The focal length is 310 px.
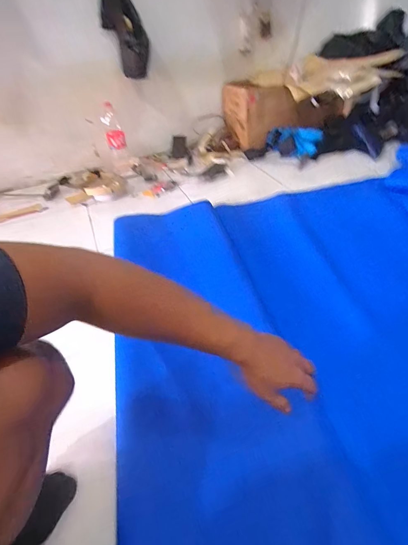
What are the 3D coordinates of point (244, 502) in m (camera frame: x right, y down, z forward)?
(0.108, 0.601, 0.800)

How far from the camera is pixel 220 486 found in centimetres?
83.0

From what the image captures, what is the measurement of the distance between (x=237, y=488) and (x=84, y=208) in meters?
1.194

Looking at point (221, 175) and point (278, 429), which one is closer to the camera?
point (278, 429)

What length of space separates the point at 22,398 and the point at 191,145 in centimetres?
166.6

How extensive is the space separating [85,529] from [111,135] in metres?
1.452

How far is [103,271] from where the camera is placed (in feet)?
1.045

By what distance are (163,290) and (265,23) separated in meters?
1.792

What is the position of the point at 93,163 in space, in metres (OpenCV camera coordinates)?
(-0.584, -0.587, 1.695)

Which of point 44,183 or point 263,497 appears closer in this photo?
point 263,497

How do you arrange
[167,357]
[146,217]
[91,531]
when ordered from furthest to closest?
[146,217] > [167,357] > [91,531]

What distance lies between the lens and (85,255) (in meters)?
0.310

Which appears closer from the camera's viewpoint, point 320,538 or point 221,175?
point 320,538

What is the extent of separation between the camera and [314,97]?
58.28 inches

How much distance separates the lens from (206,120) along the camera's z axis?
5.477ft

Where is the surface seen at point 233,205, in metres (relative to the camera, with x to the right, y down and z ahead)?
(0.120, -0.260, 1.205)

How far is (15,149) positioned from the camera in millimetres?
1495

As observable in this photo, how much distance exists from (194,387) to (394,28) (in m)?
1.925

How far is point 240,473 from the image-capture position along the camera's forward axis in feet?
2.770

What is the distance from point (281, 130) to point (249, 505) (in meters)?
1.567

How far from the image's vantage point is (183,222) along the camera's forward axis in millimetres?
1169

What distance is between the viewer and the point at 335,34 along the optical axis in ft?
5.691

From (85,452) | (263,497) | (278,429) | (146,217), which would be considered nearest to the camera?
(85,452)
